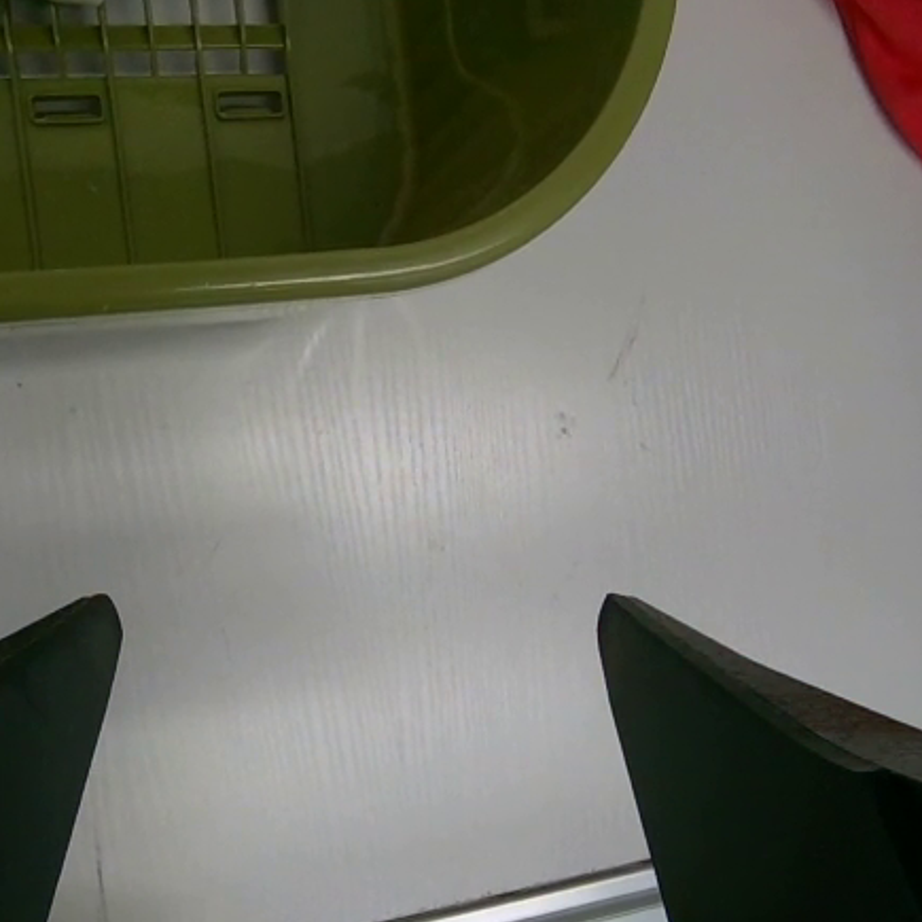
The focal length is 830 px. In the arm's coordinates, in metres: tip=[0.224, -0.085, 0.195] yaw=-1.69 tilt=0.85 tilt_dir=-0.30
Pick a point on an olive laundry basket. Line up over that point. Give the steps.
Olive laundry basket: pixel (13, 157)
Spot straight below the gripper: (271, 532)
Offset right in the image ≈ -0.091 m
Offset up in the image ≈ 0.134 m
Image right, in the arm's axes = (cos(yaw), sin(yaw)) = (cos(-1.69), sin(-1.69)) = (-0.119, -0.993)
Image up, in the arm's axes = (-sin(yaw), cos(yaw)) = (0.993, -0.119)
Move = offset right * image right + offset up * image up = -0.091 * (-0.119, -0.993) + 0.134 * (0.993, -0.119) = (0.144, 0.074) m
Goal = tip + move = (0.224, -0.085) + (0.144, 0.074) = (0.368, -0.011) m
Distance to move = sqrt(0.144^2 + 0.074^2) = 0.162 m
Already lined up (within 0.02 m)? 0.162 >= 0.02, so no
